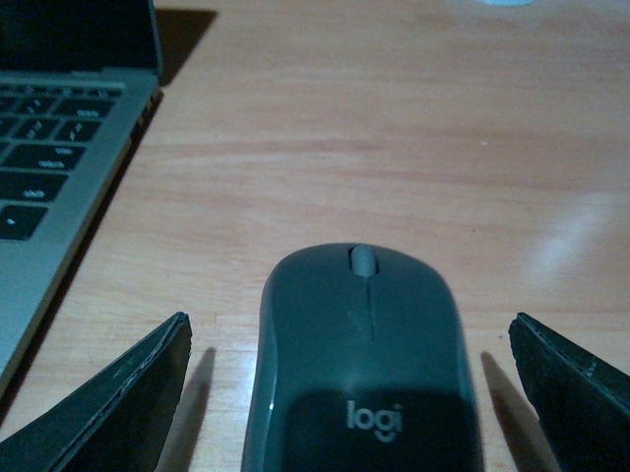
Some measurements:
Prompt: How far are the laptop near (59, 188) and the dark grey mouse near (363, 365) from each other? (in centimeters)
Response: around 13.3 cm

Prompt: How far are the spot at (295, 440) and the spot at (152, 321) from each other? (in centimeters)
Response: around 7.2 cm

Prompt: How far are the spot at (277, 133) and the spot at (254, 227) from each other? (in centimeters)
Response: around 6.4 cm

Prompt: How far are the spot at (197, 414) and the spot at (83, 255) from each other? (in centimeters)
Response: around 7.5 cm

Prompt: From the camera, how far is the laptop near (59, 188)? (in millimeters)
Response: around 148 mm

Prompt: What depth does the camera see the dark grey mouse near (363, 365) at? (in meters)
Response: around 0.086 m

